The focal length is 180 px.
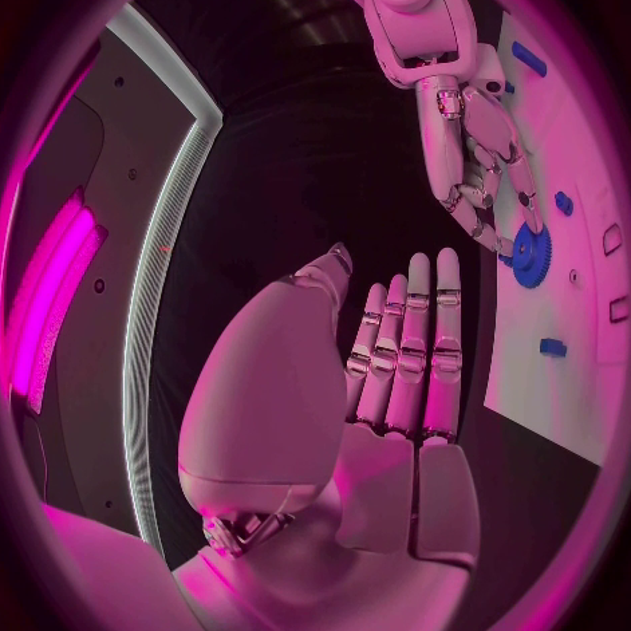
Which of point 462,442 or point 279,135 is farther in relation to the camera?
point 279,135

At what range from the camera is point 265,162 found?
2.564 ft

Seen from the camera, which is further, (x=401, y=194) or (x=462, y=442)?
(x=401, y=194)

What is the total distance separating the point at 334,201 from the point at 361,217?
0.393ft

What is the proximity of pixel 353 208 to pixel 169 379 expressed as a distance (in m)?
1.17

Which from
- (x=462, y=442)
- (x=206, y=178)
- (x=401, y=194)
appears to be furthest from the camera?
(x=206, y=178)

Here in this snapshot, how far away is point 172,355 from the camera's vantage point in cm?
84.6

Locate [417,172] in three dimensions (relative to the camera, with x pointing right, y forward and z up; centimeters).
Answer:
(37.0, 51.9, 41.9)

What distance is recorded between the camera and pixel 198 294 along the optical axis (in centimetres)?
81.6

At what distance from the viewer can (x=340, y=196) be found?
590 millimetres

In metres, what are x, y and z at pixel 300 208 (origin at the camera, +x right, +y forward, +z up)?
(-0.057, 0.649, 0.329)

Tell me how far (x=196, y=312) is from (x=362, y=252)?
2.656ft

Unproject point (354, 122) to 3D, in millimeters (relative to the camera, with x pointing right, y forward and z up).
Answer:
(173, 629, 698)

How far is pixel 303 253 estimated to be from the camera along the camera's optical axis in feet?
2.01

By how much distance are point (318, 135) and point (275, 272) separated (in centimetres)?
56.9

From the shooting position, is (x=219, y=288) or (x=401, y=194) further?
(x=219, y=288)

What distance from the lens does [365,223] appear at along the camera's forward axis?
53.8cm

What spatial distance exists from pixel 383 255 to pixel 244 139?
109.4 centimetres

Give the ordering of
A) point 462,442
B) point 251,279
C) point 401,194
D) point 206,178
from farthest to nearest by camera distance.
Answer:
point 206,178
point 251,279
point 401,194
point 462,442

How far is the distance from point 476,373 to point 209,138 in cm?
197.8

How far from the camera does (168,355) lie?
862 mm

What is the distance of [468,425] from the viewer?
237 millimetres

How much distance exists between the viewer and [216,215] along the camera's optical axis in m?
0.86
